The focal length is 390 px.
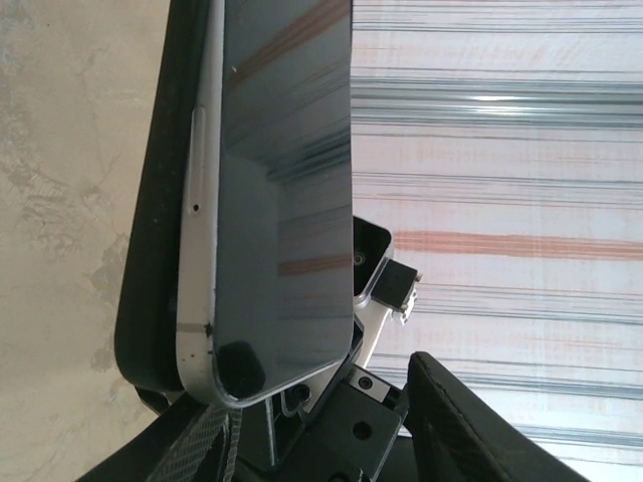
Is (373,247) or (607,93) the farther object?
(607,93)

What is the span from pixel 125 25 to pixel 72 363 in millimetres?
348

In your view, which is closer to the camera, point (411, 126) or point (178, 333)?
point (178, 333)

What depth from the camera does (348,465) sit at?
12.9 centimetres

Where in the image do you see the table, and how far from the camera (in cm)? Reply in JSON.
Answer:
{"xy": [60, 201], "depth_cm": 33.5}

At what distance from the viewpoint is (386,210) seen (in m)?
0.69

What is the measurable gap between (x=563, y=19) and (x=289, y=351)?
0.63 metres

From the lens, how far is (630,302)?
0.63 metres

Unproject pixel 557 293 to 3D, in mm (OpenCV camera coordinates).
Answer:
(398, 92, 645)

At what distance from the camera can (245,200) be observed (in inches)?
3.16

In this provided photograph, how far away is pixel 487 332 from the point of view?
64.1cm

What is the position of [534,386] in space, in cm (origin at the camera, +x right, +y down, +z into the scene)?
(34.9, 23.7, 62.2)

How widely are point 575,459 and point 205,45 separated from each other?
0.77 m

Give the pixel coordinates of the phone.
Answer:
(286, 201)

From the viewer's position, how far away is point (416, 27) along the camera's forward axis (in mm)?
551

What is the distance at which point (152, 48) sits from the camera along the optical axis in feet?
1.54

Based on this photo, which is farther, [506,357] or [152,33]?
[506,357]

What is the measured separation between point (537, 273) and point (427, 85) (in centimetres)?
37.1

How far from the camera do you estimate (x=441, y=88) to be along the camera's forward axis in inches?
26.83
